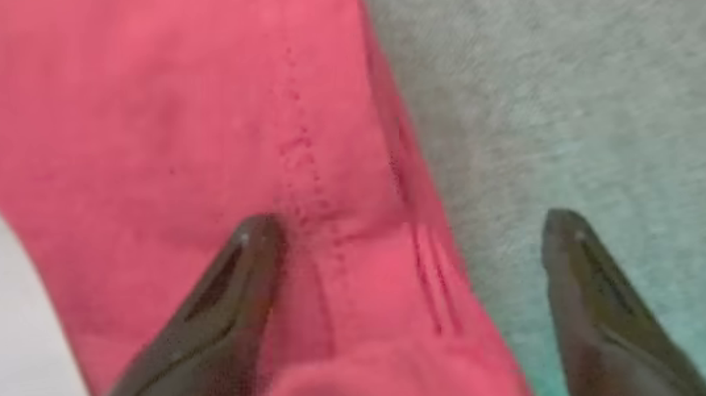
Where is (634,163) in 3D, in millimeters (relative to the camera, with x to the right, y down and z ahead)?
(54, -7, 120)

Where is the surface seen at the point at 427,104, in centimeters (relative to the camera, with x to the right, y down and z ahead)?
(1.5, -1.8, 12.5)

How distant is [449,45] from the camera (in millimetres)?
131

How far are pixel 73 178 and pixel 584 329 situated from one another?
8.7 cm

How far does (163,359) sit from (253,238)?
0.081ft

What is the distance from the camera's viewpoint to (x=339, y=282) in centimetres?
10.4

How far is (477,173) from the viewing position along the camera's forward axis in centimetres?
12.0

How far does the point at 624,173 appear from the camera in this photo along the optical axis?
11.9 cm

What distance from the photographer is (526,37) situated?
0.431 feet

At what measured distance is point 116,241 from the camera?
0.112 metres

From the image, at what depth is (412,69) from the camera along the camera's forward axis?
129mm

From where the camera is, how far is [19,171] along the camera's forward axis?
4.56 inches

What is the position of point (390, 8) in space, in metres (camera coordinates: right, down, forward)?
(0.008, -0.040, 0.135)

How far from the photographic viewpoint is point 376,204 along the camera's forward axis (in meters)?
0.106

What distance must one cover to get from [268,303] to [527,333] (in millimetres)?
44

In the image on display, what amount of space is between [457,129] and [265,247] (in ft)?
0.151
